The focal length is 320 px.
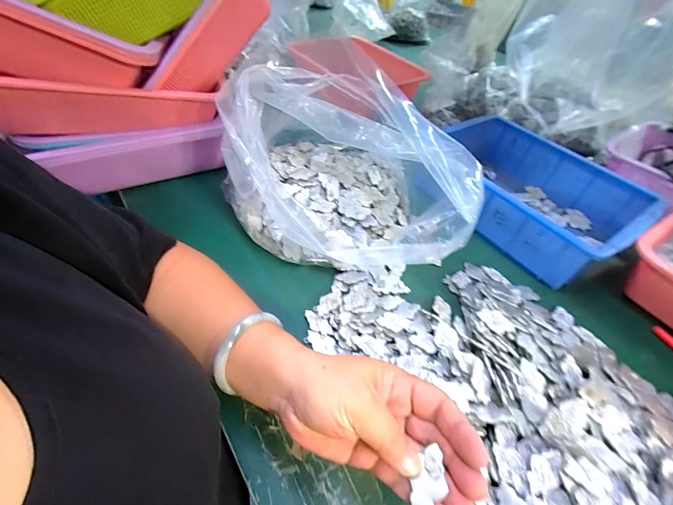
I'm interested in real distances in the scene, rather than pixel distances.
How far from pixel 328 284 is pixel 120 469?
0.27 meters

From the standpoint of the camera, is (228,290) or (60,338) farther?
(228,290)

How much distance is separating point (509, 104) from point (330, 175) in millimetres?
428

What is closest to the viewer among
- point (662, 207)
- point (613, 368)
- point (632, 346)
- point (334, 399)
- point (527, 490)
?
point (334, 399)

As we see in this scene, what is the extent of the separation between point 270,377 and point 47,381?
12.1 cm

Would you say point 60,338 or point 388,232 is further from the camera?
point 388,232

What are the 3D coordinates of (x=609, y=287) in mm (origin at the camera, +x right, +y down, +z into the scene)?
(364, 47, 425)

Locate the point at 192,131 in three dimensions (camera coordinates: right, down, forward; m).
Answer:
(-0.198, -0.168, 0.440)

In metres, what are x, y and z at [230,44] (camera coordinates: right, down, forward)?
(-0.193, -0.378, 0.580)

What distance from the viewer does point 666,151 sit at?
0.56m

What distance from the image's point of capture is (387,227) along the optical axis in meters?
0.44

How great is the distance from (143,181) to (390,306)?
416 millimetres

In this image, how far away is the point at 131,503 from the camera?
0.14 metres

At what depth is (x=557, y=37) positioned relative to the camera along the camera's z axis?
61.4 cm

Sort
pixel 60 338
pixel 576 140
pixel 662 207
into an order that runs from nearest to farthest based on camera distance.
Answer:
pixel 60 338, pixel 662 207, pixel 576 140

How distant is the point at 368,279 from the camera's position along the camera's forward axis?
1.312 feet

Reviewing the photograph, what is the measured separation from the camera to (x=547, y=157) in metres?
0.53

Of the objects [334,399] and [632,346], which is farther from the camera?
[632,346]

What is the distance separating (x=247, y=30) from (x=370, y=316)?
0.50 m

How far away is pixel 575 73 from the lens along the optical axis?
0.59m

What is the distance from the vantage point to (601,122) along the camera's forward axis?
59.0 centimetres

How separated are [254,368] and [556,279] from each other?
1.311 feet

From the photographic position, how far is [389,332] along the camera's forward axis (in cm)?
34.7
